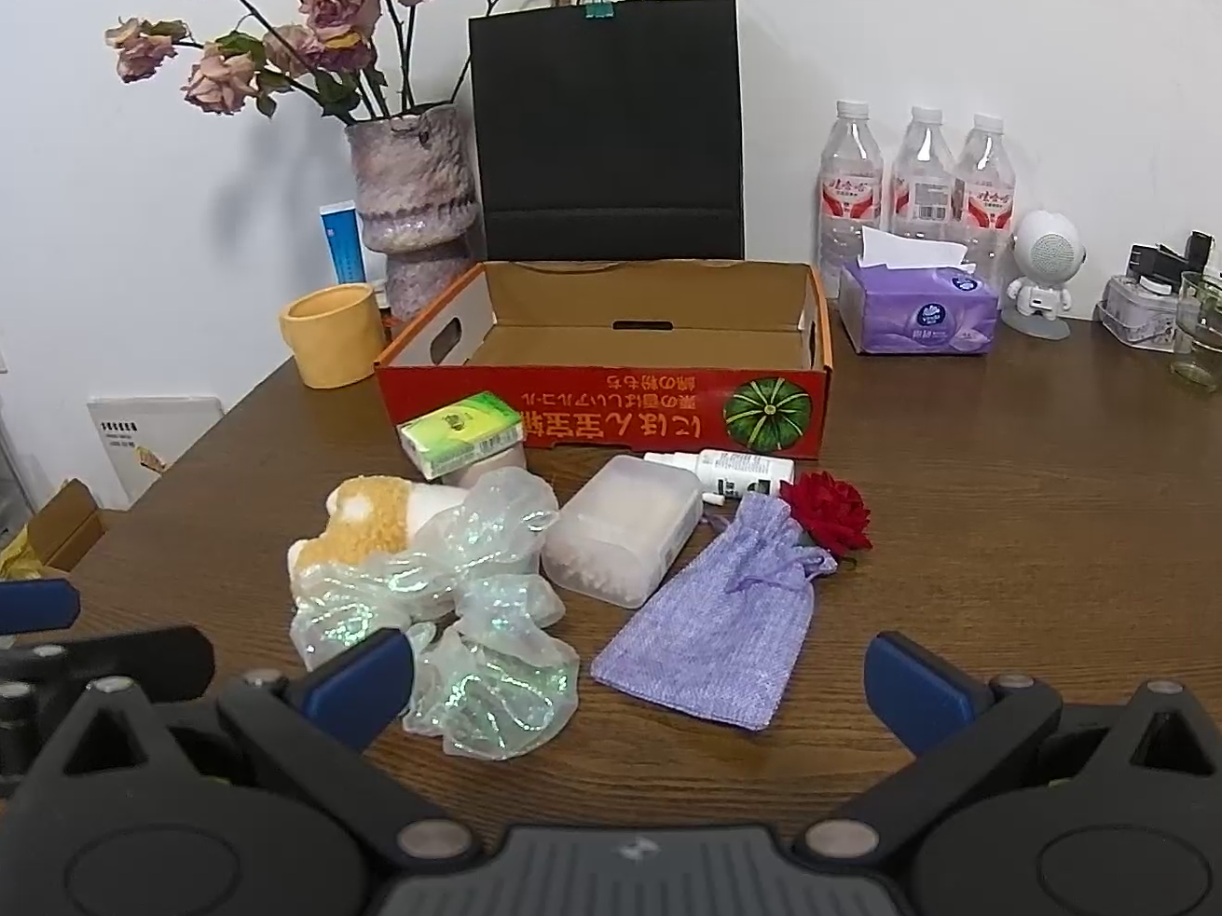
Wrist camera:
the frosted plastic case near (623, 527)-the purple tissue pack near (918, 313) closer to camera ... The frosted plastic case.
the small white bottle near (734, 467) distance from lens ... 17.1 inches.
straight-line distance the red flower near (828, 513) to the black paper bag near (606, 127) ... 16.4 inches.
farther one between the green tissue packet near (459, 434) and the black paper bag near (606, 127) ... The black paper bag.
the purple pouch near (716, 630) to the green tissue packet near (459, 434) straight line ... 7.4 inches.
